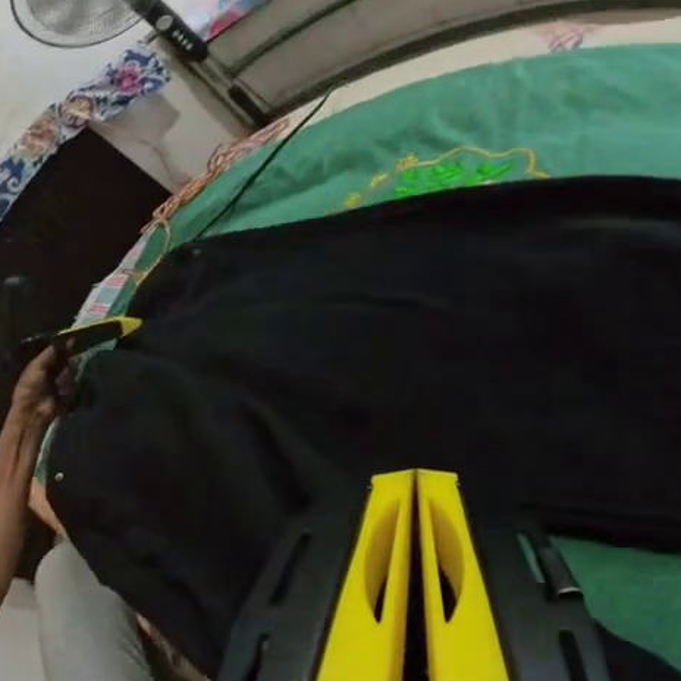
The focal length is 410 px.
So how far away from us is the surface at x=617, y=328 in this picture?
24.0 cm
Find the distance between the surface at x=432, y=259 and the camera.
37.9 cm
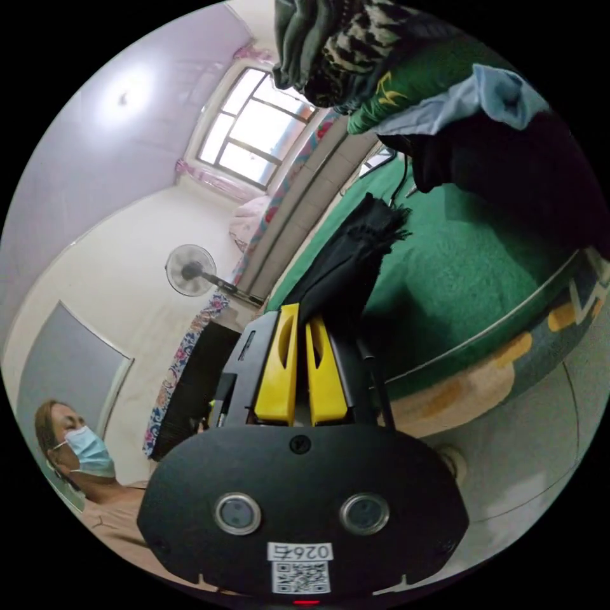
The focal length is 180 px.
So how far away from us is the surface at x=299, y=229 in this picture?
159.2 cm
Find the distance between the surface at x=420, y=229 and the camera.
25.4 cm
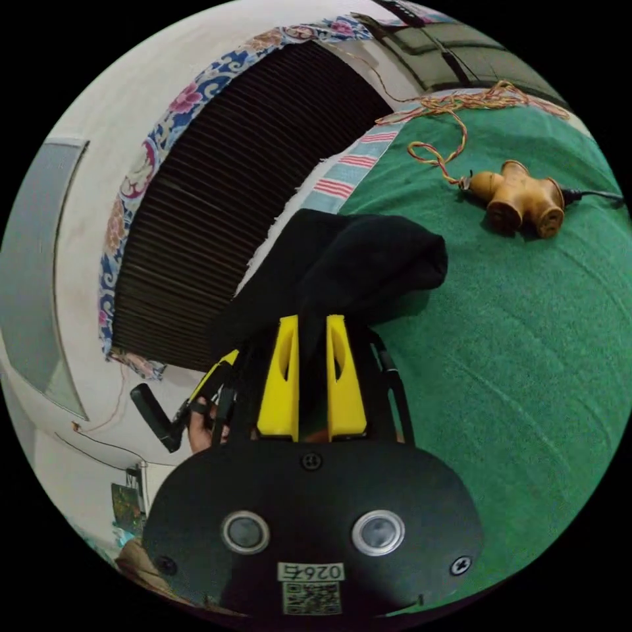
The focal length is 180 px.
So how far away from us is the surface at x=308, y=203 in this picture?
45.6 cm
